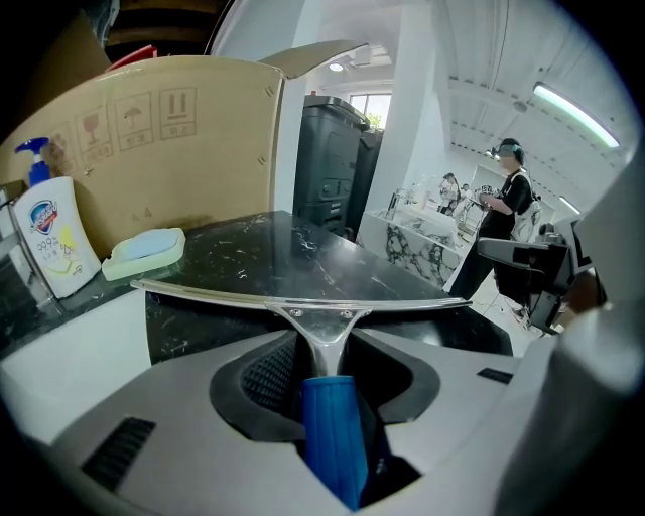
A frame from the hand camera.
Operator: does point (287,258) sit closer to the lens than point (365,142) does
Yes or no?
Robot: Yes
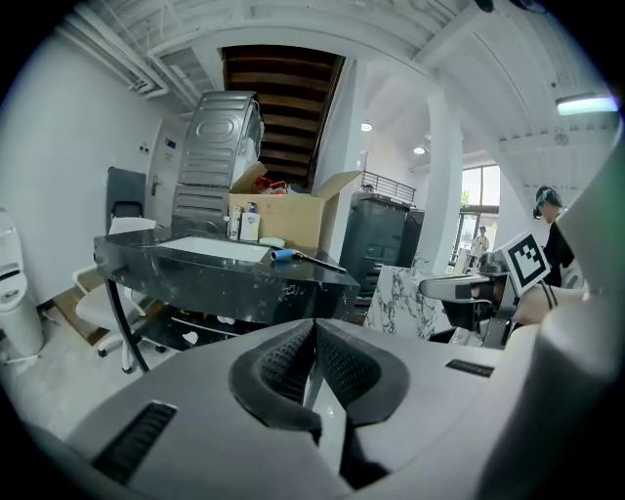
Operator: does the squeegee at (283,255) sit closer to the lens than point (284,199) does
Yes or no?
Robot: Yes
